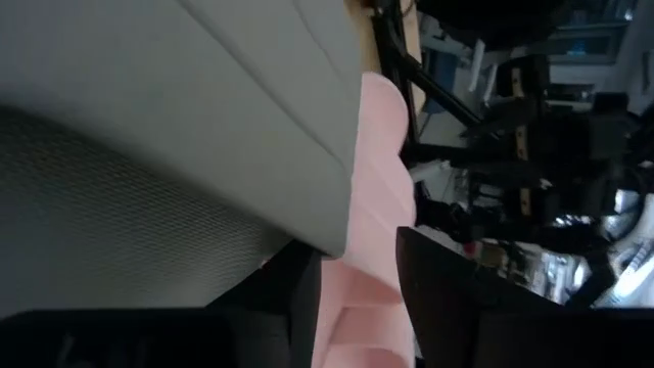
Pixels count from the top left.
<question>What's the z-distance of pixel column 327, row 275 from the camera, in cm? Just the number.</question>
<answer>17.8</answer>
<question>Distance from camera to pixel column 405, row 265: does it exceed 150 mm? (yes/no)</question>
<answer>No</answer>
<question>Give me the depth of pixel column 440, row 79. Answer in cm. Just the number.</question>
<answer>193.3</answer>
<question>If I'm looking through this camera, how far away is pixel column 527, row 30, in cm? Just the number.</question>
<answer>162.6</answer>
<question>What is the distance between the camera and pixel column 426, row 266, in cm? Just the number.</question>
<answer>7.8</answer>
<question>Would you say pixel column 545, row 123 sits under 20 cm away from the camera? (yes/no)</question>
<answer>No</answer>
